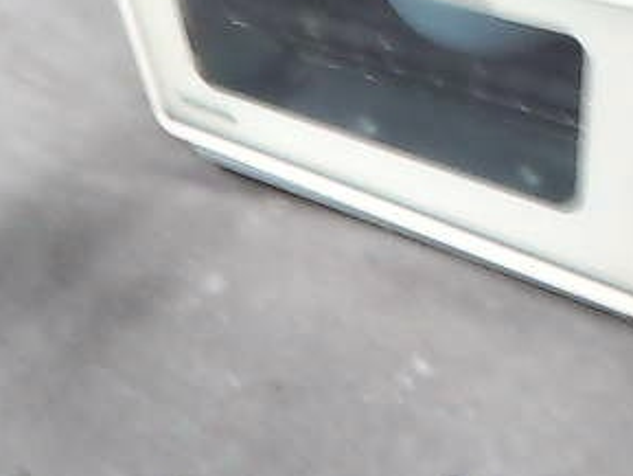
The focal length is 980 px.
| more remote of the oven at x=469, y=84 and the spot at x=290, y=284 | The spot at x=290, y=284 |
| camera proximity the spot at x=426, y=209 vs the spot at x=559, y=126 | The spot at x=559, y=126 |
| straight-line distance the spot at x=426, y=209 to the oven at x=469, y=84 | 8.4 centimeters |
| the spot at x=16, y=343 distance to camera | 50.8 centimeters |
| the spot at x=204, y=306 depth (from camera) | 50.8 centimeters |
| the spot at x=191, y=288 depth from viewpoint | 51.9 centimeters |
